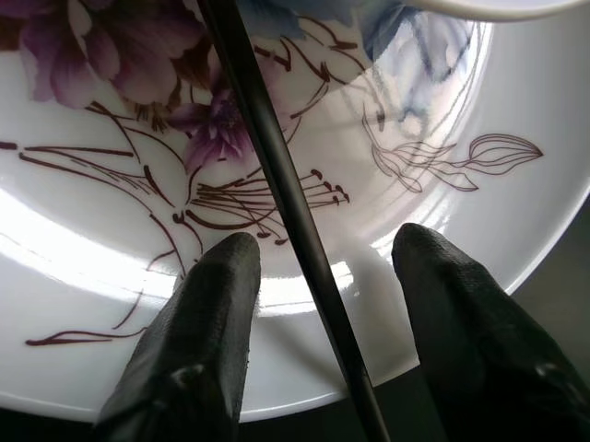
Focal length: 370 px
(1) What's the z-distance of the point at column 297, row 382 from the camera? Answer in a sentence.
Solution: The camera sees the point at column 297, row 382 at a depth of 3.9 inches.
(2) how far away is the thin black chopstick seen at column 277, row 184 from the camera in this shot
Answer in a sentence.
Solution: Along the camera's viewing axis, the thin black chopstick seen at column 277, row 184 is 3.5 inches out.
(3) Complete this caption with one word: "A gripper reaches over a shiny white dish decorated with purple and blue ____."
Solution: Flowers
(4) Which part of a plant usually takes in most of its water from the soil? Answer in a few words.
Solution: The roots
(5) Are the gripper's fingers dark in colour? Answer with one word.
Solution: Yes
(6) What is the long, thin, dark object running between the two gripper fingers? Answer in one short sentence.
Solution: It looks like a black chopstick.
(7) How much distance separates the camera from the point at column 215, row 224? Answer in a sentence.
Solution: The scene depth at the point at column 215, row 224 is 4.3 inches.
